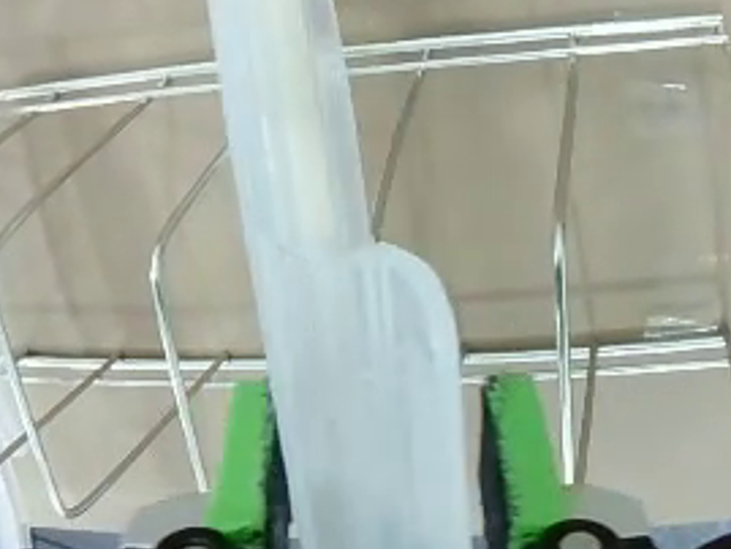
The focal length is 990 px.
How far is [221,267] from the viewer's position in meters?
0.290

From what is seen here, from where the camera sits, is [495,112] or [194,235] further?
[194,235]

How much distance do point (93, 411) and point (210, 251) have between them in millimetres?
81

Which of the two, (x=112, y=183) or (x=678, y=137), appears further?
(x=112, y=183)

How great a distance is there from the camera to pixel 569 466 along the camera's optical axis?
0.287 meters

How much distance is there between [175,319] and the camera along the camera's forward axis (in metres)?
0.303

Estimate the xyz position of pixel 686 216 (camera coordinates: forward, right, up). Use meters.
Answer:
(0.250, 0.084, 0.014)

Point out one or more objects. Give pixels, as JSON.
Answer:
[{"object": "upright clear lid", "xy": [297, 161]}, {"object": "wire rack", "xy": [650, 188]}]

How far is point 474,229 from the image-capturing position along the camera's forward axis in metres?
0.264

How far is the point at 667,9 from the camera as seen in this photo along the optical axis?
0.748ft

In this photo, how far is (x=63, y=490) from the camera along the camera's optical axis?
348mm

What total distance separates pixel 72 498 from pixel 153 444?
0.163ft

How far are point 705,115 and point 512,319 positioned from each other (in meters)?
0.078

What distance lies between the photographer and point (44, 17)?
0.874 ft

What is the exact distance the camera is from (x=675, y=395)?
0.896 ft

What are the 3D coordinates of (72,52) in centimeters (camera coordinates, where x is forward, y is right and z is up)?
(26.9, -8.5, 6.3)

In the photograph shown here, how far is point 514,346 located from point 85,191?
5.33 inches
